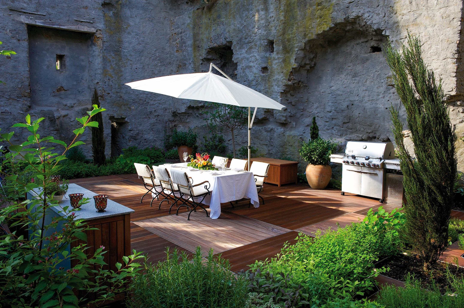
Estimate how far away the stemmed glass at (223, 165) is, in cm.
703.5
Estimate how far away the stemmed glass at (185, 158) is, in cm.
735.9
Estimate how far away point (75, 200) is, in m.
3.07
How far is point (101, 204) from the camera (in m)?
3.12
